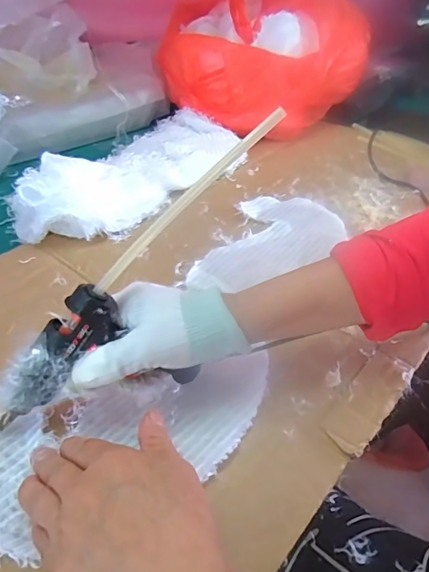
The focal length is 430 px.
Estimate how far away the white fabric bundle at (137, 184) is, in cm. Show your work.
Edge pixels: (11, 213), (238, 140)
Actual span ≈ 32.5 cm
Apparent span = √((238 - 11)² + (213 - 140)²) = 238 px
Depth = focal length × actual span / apparent span = 430 × 32.5 / 238 = 58.7 cm
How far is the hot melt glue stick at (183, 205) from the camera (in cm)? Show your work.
Edge pixels: (95, 291), (283, 107)
Actual span ≈ 16.6 cm
Apparent span = √((283 - 95)² + (291 - 107)²) = 263 px
Depth = focal length × actual span / apparent span = 430 × 16.6 / 263 = 27.1 cm
